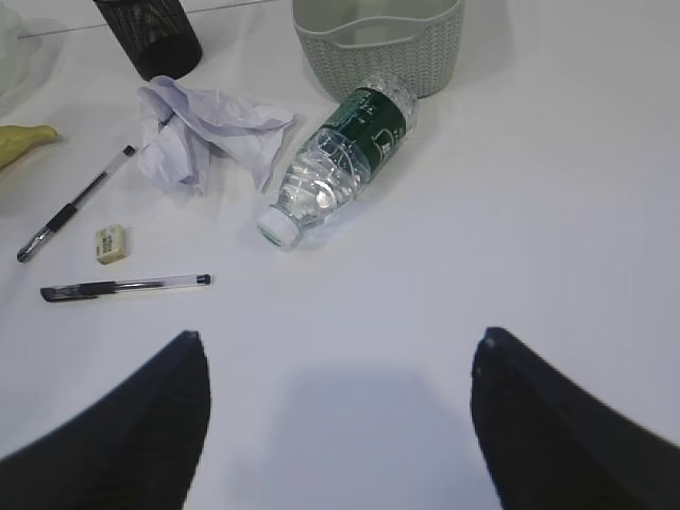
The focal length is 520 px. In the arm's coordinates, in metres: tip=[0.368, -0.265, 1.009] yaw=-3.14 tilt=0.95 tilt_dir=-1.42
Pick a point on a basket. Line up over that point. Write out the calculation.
Basket: pixel (353, 39)
Spot straight below the gripper: (410, 460)
Error right in the picture ≈ -0.018 m
Error up in the picture ≈ 0.329 m
Picture right, in the arm's axes = (cos(yaw), sin(yaw)) = (cos(-3.14), sin(-3.14)) = (-1.000, -0.002)
Picture up, in the arm's axes = (-sin(yaw), cos(yaw)) = (0.002, -1.000)
Move = error right · picture right + error up · picture up = -0.018 · (-1.000, -0.002) + 0.329 · (0.002, -1.000) = (0.019, -0.329) m
Goal = tip + move = (0.368, -0.265) + (0.019, -0.329) = (0.387, -0.594) m
Distance to move = √(0.019² + (-0.329)²) = 0.330 m
Already lined up (within 0.02 m)? 0.330 ≥ 0.02, so no
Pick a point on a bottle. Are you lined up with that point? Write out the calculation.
Bottle: pixel (355, 142)
Spot straight below the gripper: (410, 460)
Error right in the picture ≈ -0.022 m
Error up in the picture ≈ 0.230 m
Picture right, in the arm's axes = (cos(yaw), sin(yaw)) = (cos(-3.14), sin(-3.14)) = (-1.000, -0.002)
Picture up, in the arm's axes = (-sin(yaw), cos(yaw)) = (0.002, -1.000)
Move = error right · picture right + error up · picture up = -0.022 · (-1.000, -0.002) + 0.230 · (0.002, -1.000) = (0.022, -0.230) m
Goal = tip + move = (0.368, -0.265) + (0.022, -0.230) = (0.390, -0.495) m
Distance to move = √(0.022² + (-0.230)²) = 0.231 m
Lined up (within 0.02 m)? 0.231 ≥ 0.02, so no
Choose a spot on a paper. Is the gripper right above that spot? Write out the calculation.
Paper: pixel (183, 119)
Spot straight below the gripper: (410, 460)
Error right in the picture ≈ -0.173 m
Error up in the picture ≈ 0.277 m
Picture right, in the arm's axes = (cos(yaw), sin(yaw)) = (cos(-3.14), sin(-3.14)) = (-1.000, -0.002)
Picture up, in the arm's axes = (-sin(yaw), cos(yaw)) = (0.002, -1.000)
Move = error right · picture right + error up · picture up = -0.173 · (-1.000, -0.002) + 0.277 · (0.002, -1.000) = (0.174, -0.277) m
Goal = tip + move = (0.368, -0.265) + (0.174, -0.277) = (0.542, -0.542) m
Distance to move = √(0.174² + (-0.277)²) = 0.327 m
Lined up (within 0.02 m)? 0.327 ≥ 0.02, so no
